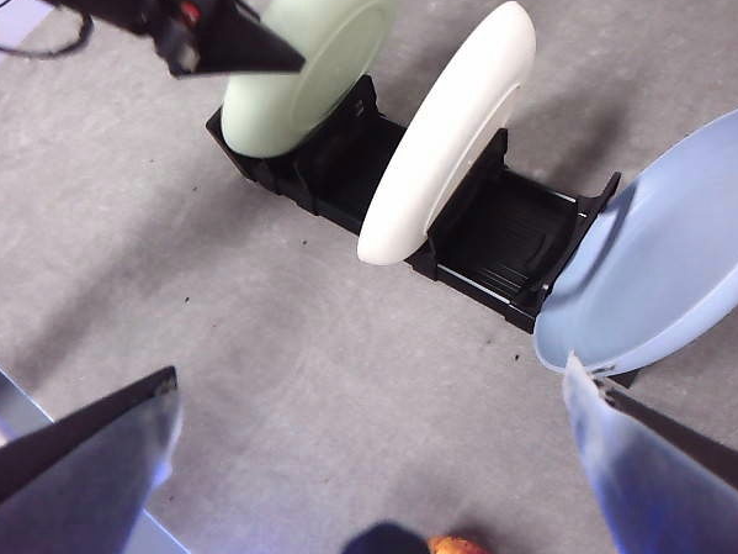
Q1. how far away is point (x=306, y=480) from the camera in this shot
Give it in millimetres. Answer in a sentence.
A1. Point (x=306, y=480) has a depth from the camera of 81mm.

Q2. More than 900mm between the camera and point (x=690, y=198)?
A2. No.

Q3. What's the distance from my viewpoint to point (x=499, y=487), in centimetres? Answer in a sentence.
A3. The z-distance from the camera to point (x=499, y=487) is 8.0cm.

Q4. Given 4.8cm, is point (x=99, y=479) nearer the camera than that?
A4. No.

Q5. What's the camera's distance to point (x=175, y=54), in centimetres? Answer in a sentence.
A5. Point (x=175, y=54) has a depth from the camera of 33.1cm.

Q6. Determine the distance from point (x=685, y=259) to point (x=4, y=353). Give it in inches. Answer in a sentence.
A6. The estimated distance from point (x=4, y=353) to point (x=685, y=259) is 22.9in.

